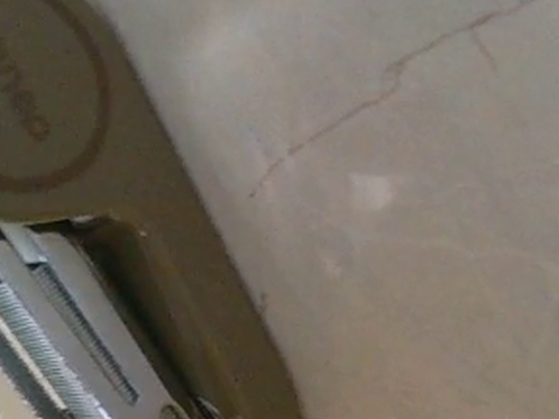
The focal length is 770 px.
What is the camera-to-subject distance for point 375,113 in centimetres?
6.6

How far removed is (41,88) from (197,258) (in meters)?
0.02

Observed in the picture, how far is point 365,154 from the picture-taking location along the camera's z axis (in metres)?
0.07

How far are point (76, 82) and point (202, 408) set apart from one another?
36 millimetres

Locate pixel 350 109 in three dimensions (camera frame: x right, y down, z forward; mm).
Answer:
(6, -8, 67)

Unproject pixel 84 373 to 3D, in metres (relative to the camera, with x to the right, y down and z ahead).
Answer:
(-0.020, 0.017, 0.076)

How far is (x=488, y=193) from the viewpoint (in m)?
0.06

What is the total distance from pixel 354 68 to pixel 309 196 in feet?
0.05

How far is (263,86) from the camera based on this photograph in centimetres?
7.2

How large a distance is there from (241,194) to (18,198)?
0.072ft

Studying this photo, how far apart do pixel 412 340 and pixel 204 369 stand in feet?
0.07

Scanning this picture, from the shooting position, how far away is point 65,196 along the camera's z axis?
7.2 cm

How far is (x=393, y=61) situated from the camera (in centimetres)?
6.3

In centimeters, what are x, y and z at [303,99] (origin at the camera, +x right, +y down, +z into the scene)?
(0.2, -1.0, 7.0)

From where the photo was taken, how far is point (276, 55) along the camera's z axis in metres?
0.07

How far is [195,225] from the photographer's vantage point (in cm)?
8.1

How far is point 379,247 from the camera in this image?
7.1cm
